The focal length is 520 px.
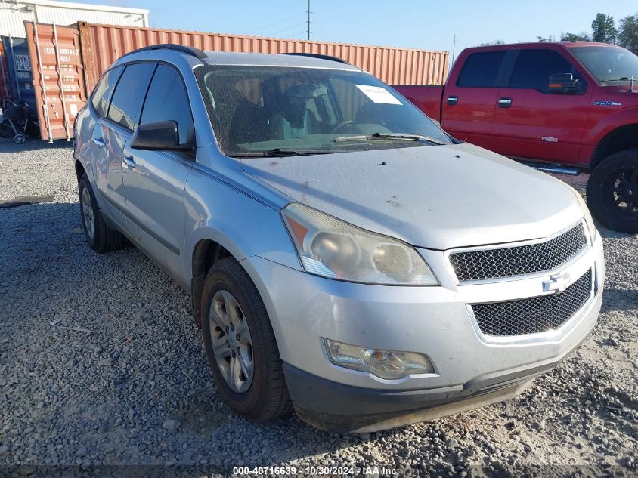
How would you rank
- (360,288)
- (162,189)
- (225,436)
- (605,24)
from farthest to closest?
(605,24) → (162,189) → (225,436) → (360,288)

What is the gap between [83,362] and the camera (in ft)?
10.1

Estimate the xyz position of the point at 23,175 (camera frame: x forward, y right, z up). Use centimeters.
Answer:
(891, -512, 110)

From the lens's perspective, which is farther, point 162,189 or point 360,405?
point 162,189

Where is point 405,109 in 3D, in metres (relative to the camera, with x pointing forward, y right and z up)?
(3.73, 0.63, 0.94)

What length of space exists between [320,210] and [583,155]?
4.98 meters

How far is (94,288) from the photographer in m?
4.15

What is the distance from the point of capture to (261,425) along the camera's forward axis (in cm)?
250

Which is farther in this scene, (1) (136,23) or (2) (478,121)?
(1) (136,23)

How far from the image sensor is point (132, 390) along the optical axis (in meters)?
2.79

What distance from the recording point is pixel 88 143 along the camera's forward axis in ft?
15.3

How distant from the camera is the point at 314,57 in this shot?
4.02m

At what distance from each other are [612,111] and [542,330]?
4559 mm

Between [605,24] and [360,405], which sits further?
[605,24]

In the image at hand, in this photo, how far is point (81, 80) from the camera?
12.0 metres

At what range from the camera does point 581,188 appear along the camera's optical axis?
7.87 m

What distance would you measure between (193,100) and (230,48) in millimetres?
10971

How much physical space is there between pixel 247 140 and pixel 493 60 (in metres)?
5.21

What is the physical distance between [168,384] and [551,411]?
204 centimetres

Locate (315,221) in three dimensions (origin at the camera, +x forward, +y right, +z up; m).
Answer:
(2.10, -0.01, 0.07)

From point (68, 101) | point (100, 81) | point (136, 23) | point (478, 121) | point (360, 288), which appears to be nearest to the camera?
point (360, 288)

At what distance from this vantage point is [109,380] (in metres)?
2.88

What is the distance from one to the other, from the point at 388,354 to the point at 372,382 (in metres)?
0.13
